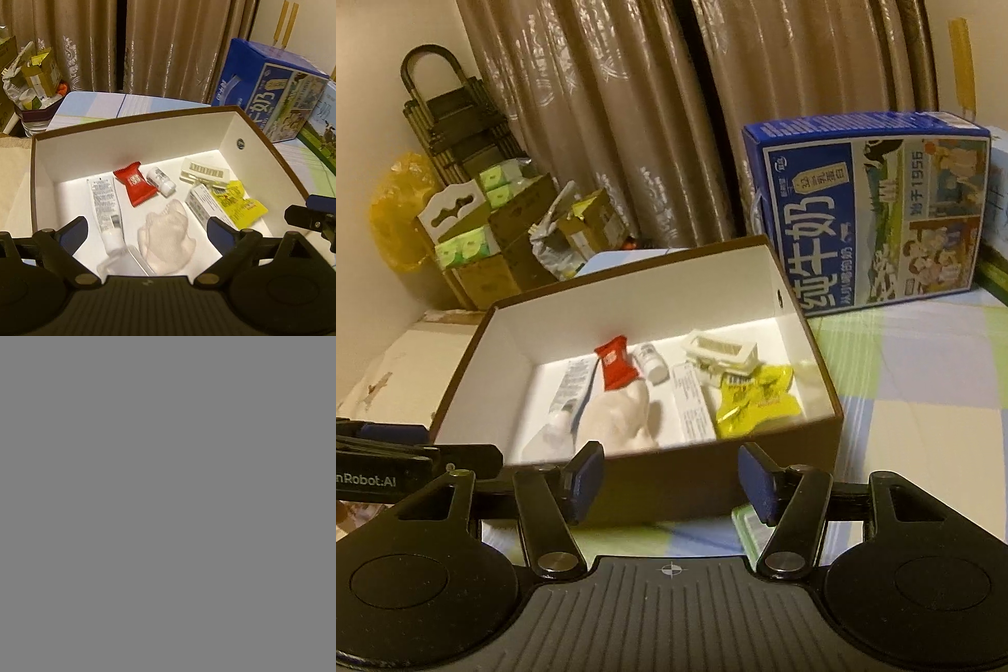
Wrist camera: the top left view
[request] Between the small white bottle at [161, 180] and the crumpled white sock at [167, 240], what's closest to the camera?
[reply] The crumpled white sock
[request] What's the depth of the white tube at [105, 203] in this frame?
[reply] Approximately 31.5cm
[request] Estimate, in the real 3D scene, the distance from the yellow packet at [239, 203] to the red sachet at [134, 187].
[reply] Approximately 17.9cm
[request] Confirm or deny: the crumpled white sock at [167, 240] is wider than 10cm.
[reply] No
